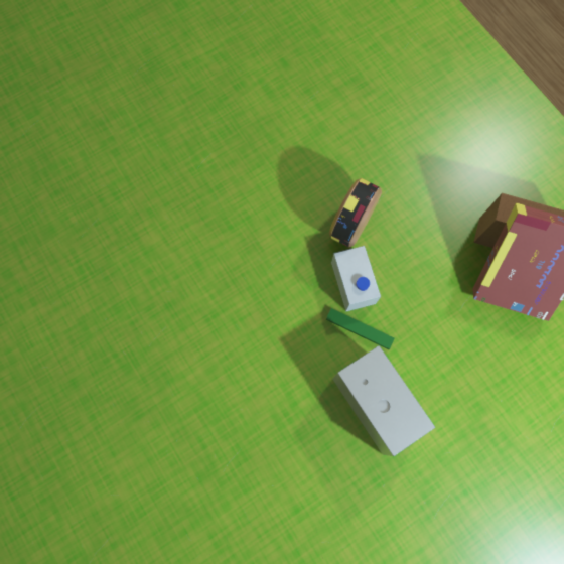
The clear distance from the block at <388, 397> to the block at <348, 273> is 6.1 cm.
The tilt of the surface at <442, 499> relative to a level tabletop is 0 degrees.
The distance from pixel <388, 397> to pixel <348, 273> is 16.1 cm.
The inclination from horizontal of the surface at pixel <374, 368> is 0 degrees.
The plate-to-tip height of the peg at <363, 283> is 0.7 cm.
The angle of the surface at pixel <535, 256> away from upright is 38 degrees.
